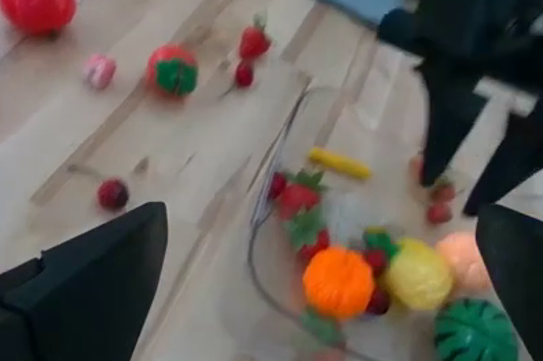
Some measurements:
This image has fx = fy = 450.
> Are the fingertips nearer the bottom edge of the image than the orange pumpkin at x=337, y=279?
no
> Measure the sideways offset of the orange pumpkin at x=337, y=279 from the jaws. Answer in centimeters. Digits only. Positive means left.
-2.8
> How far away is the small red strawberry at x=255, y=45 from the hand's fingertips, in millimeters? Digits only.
368
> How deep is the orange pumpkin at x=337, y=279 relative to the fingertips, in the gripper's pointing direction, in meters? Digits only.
0.172
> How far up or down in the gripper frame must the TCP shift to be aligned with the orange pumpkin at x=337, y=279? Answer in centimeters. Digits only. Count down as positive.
14.5
